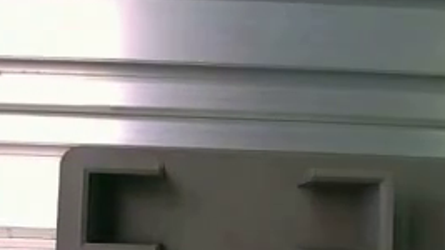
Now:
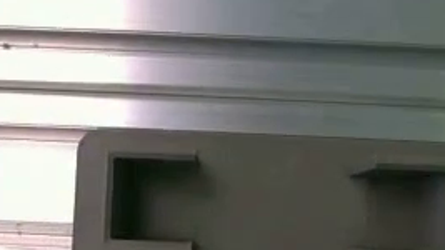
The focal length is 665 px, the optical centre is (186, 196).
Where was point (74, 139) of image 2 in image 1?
[58, 154]
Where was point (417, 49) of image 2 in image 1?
[358, 73]
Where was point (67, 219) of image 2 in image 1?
[51, 224]
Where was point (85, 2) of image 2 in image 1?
[66, 34]
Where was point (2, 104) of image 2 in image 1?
out of view
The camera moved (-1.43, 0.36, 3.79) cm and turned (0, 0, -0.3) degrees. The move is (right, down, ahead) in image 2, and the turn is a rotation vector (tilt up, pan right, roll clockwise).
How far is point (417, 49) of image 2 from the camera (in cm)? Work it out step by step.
Same point in image 1: (358, 73)
Lens distortion: small
Without the rotation = (358, 73) rotated by (0, 0, 0.3) degrees = (359, 74)
Shift in x = 359 - 417 = -58 px
Pixels from centre = 359 - 186 = 173 px
Depth = (focal length * move right - pixels from centre * move ahead) / shift = (665 * (-1.43) - 173 * 3.79) / (-58) = (-950.95 - 655.67) / (-58) = -1606.62 / (-58) = 27.7 cm
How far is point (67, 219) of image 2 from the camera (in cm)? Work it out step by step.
Same point in image 1: (51, 224)
Lens distortion: small
Without the rotation = (51, 224) rotated by (0, 0, 0.3) degrees = (51, 223)
Shift in x = 51 - 67 = -16 px
Pixels from centre = 51 - 186 = -135 px
Depth = (focal length * move right - pixels from centre * move ahead) / shift = (665 * (-1.43) - (-135) * 3.79) / (-16) = (-950.95 - (-511.65)) / (-16) = -439.3 / (-16) = 27.5 cm
